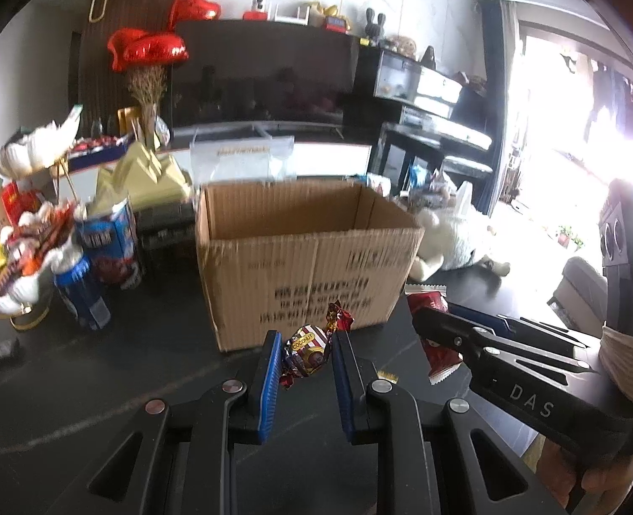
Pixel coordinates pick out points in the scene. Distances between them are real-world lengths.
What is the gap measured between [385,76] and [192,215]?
5.616 ft

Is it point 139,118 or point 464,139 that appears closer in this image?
point 139,118

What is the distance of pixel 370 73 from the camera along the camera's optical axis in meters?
1.414

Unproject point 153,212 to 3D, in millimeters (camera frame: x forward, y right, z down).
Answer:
(366, -270, -78)

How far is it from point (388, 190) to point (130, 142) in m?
1.327

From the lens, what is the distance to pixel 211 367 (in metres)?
0.265

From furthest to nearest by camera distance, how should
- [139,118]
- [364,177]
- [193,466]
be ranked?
[139,118] → [364,177] → [193,466]

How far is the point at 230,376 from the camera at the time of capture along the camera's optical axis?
0.261 meters

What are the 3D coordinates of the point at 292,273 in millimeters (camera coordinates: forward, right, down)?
(239, -22, 14)

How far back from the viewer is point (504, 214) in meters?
2.355

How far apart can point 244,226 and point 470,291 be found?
1.430 feet

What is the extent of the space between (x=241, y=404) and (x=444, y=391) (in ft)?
1.014

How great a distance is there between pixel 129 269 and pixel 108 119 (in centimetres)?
148.8

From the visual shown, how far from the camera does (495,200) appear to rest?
73.19 inches

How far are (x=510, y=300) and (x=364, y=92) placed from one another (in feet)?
5.424

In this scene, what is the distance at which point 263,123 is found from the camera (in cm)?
149.5

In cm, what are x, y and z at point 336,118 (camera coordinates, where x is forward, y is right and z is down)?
(165.8, 15.1, -99.5)

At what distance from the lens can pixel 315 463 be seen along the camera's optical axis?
0.639 feet

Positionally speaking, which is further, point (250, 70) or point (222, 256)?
point (250, 70)

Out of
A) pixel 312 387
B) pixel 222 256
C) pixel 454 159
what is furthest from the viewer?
pixel 454 159

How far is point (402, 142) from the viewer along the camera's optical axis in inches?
74.39

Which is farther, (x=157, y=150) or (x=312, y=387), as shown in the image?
(x=157, y=150)

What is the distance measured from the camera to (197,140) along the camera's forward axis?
4.136 feet
